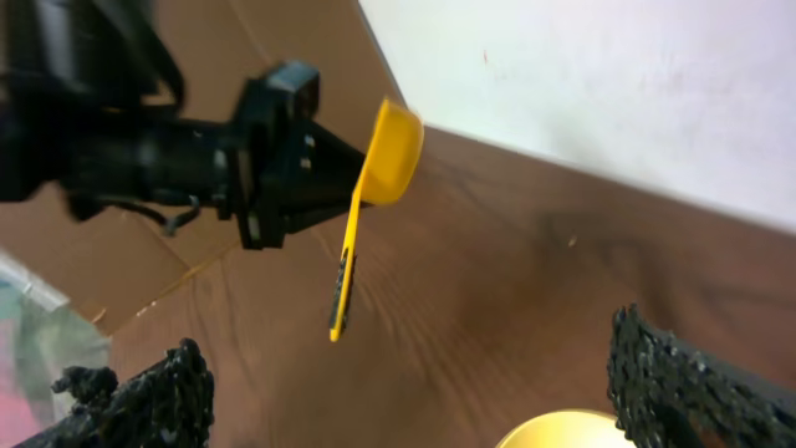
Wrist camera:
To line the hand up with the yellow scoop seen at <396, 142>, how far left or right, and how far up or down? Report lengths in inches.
right 0.0 inches; up 0.6 inches

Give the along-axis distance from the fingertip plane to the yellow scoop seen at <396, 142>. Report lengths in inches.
6.3 inches

